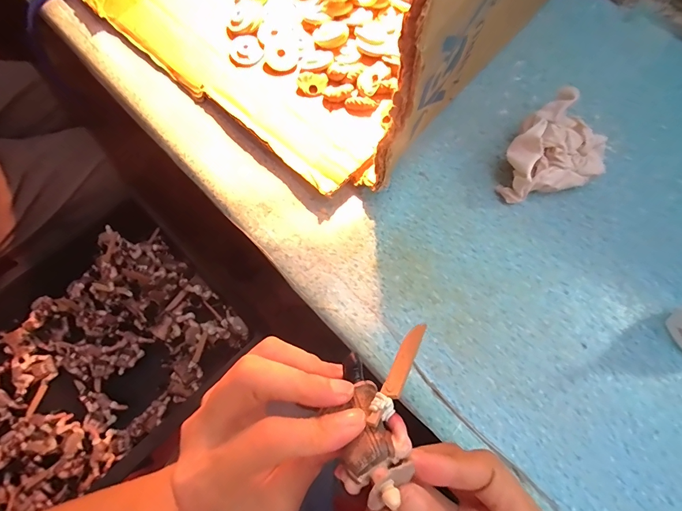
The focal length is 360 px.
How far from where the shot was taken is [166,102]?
29.6 cm

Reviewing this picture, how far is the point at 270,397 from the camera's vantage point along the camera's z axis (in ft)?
0.491

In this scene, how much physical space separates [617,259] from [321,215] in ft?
0.694

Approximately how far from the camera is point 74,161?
50.3cm

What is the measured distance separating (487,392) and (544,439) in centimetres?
4.1

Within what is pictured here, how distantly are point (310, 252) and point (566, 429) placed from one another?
194 millimetres

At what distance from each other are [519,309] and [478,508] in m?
0.125

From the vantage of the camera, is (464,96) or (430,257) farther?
(464,96)

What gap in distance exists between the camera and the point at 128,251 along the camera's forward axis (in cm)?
51.2

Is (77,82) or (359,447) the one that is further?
(77,82)

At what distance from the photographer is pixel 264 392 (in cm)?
14.9

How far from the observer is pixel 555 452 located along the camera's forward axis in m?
0.214

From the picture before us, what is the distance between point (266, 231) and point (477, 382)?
0.570 feet

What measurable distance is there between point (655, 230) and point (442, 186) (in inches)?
6.12

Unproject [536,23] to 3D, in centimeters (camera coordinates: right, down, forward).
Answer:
(17.7, -21.0, 32.6)

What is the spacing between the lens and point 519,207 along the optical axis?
267 mm

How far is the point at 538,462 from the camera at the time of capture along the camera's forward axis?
212 mm

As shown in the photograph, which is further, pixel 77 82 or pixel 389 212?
pixel 77 82

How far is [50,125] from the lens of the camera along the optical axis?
0.586 metres

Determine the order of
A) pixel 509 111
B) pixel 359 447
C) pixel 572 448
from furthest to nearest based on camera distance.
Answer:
pixel 509 111 → pixel 572 448 → pixel 359 447

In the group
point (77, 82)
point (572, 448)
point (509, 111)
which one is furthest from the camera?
point (77, 82)

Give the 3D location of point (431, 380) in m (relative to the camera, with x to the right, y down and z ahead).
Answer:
(0.057, 0.079, 0.226)

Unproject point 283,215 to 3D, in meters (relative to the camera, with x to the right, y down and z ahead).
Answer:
(-0.042, -0.029, 0.264)
